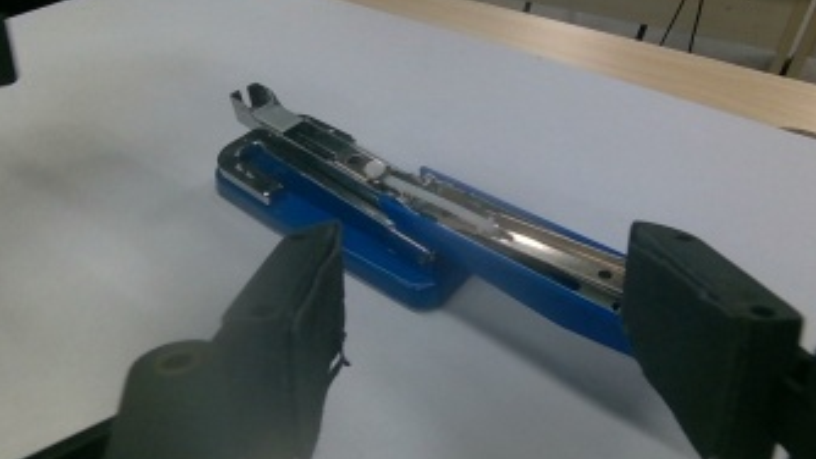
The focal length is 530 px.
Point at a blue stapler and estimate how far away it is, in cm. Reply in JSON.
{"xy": [431, 233], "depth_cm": 18.5}
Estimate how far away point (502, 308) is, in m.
0.192
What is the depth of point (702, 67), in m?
0.358
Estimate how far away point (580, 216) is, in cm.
22.6
